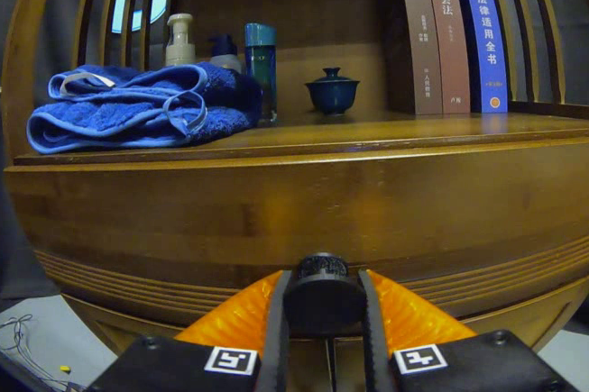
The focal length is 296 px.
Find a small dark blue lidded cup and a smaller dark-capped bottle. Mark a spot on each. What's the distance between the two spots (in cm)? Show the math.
Small dark blue lidded cup: at (332, 90), depth ≈ 37.4 cm
Smaller dark-capped bottle: at (225, 51), depth ≈ 37.0 cm
Difference in the image plane ≈ 16.3 cm
Depth difference = 37.4 - 37.0 = 0.4 cm
Straight-line distance = sqrt(difference in the image plane^2 + depth difference^2) = sqrt(16.3^2 + 0.4^2) = 16.3 cm
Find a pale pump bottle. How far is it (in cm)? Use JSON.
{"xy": [180, 42], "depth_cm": 34.7}
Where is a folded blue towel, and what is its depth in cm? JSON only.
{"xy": [140, 105], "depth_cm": 16.4}
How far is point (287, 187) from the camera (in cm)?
13.5
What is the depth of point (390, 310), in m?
0.098
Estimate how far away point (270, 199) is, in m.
0.136
